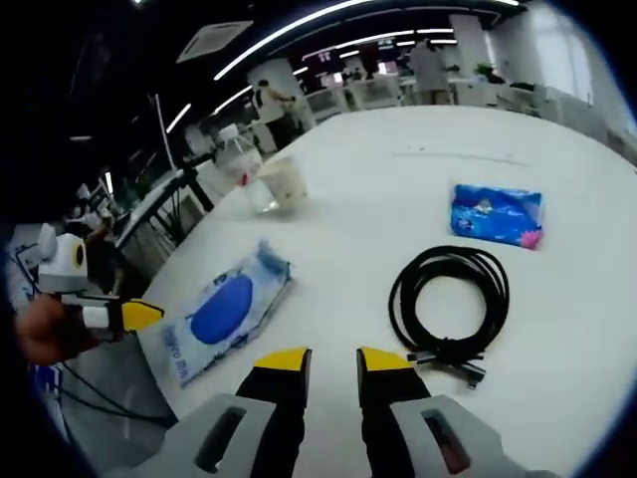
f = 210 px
Operator: How far does the surface at (x=323, y=136) lie from the point of view of this shot in centimetres? Leave out the unit.
Robot: 65.8
Operator: Tell me: the surface at (x=234, y=106) or the blue tissue pack at pixel (x=499, y=215), which is nearer the camera?
Robot: blue tissue pack at pixel (x=499, y=215)
Operator: Which is nearer in depth, the surface at (x=419, y=155) or the surface at (x=440, y=225)?
Robot: surface at (x=440, y=225)
Operator: Which sits closer to the camera, the surface at (x=187, y=253) or the surface at (x=280, y=142), in this frame?
Robot: surface at (x=187, y=253)
Operator: please estimate depth for the surface at (x=300, y=359)
I need it in centimetres. Leave out the unit.
Robot: 8.5
